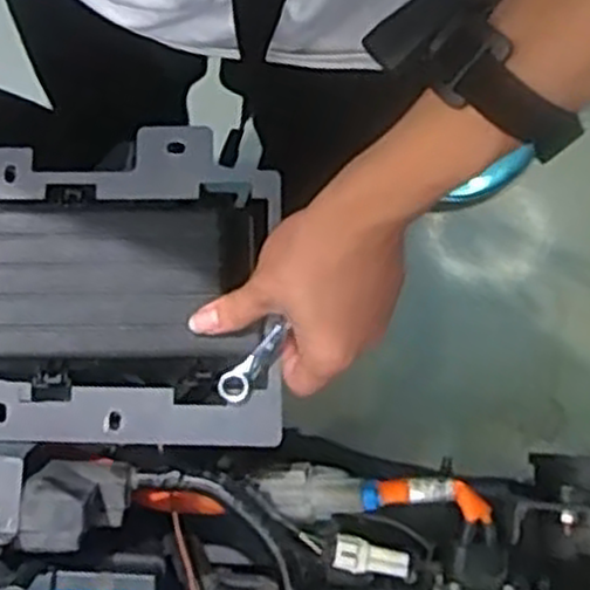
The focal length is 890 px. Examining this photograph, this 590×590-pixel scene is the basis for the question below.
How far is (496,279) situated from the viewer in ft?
4.46

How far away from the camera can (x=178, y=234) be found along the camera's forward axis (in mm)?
511

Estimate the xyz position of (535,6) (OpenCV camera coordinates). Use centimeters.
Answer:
(9.6, -11.7, 36.9)

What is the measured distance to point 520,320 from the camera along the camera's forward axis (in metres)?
1.36

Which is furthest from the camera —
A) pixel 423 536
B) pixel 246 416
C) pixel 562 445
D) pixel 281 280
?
pixel 562 445

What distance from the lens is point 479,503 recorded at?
0.54 metres

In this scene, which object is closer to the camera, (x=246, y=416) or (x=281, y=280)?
(x=281, y=280)

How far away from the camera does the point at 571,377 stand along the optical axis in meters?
1.36

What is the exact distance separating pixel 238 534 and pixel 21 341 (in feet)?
0.80

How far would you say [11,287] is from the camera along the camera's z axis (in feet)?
1.60

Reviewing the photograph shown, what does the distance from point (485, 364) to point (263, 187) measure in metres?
0.89

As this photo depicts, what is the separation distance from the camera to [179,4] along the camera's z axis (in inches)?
16.69

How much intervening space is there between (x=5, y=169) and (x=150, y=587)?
0.24 metres

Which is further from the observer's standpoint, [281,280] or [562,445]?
[562,445]

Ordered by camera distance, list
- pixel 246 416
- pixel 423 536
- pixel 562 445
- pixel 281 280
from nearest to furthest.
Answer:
pixel 281 280 → pixel 246 416 → pixel 423 536 → pixel 562 445

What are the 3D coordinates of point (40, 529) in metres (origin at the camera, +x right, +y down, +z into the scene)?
(-0.128, 0.118, 0.447)

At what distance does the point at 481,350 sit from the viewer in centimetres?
133.8

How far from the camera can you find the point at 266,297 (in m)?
0.47

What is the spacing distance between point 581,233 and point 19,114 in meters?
0.90

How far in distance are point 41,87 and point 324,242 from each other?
0.39 meters

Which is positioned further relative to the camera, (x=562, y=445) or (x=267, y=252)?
(x=562, y=445)

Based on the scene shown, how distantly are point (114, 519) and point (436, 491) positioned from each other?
18.6cm

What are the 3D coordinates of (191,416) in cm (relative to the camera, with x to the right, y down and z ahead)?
(-5.8, 6.7, 50.0)
